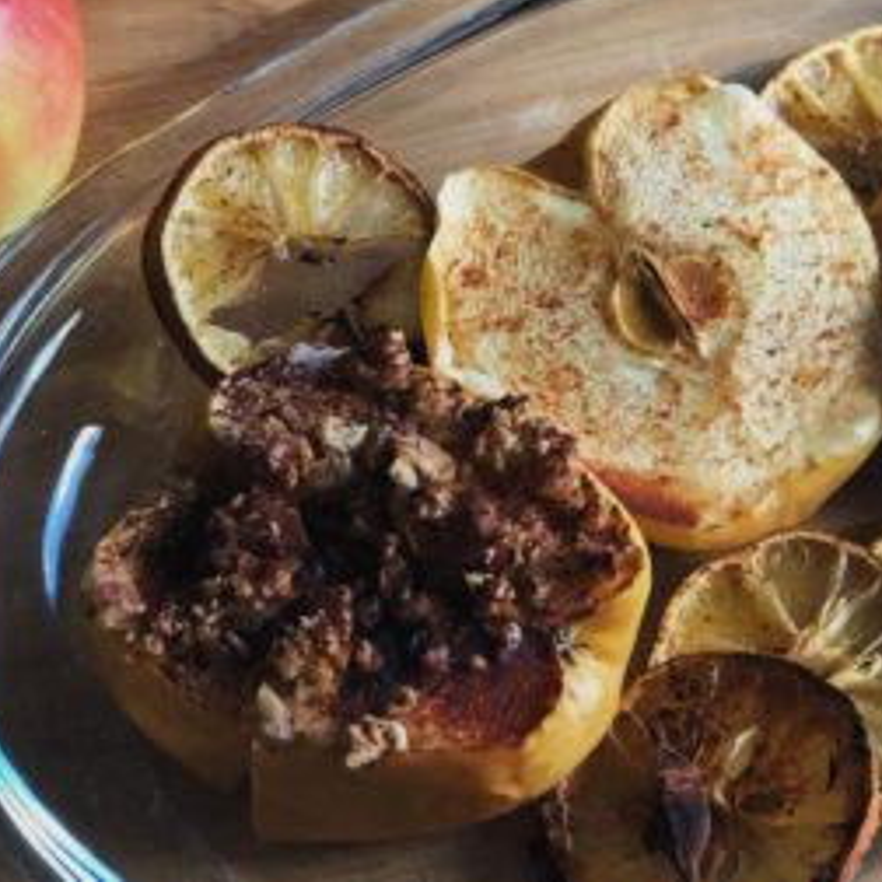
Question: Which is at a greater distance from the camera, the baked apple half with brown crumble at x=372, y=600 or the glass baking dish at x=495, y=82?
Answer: The glass baking dish

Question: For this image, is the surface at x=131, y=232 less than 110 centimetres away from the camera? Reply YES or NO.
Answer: YES

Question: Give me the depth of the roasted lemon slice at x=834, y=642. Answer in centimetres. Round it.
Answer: 59 centimetres

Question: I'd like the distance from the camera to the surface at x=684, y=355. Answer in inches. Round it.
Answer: 24 inches

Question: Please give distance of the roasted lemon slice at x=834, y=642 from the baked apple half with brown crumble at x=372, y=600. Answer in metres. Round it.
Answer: 0.07 metres

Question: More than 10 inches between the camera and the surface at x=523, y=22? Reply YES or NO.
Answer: YES

